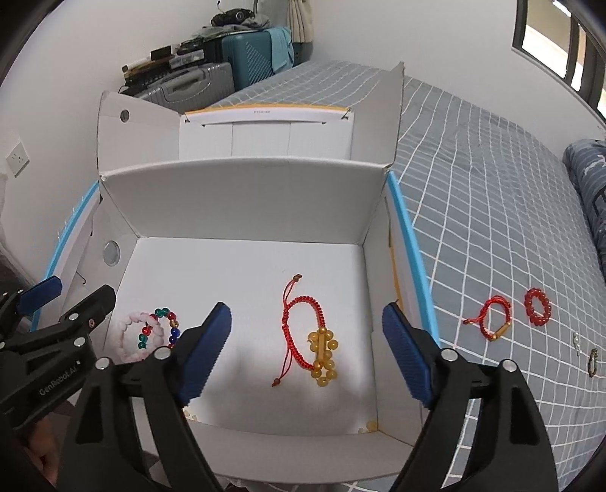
From the viewpoint of this photo, the spot at (507, 220) is 36.7 centimeters away.
Between the spot at (154, 77) and the spot at (172, 164), the greater distance from the camera belongs to the spot at (154, 77).
The camera sees the spot at (184, 257) at a depth of 27.4 centimeters.
Looking through the camera, the spot at (401, 100) is about 18.0 centimeters away.
The depth of the spot at (329, 374) is 20.2 centimeters.
Measured from the camera, the spot at (305, 435) is 16.7 centimeters away.
The real-world distance between the spot at (329, 374) and the spot at (172, 164) is approximately 26.1 centimeters.
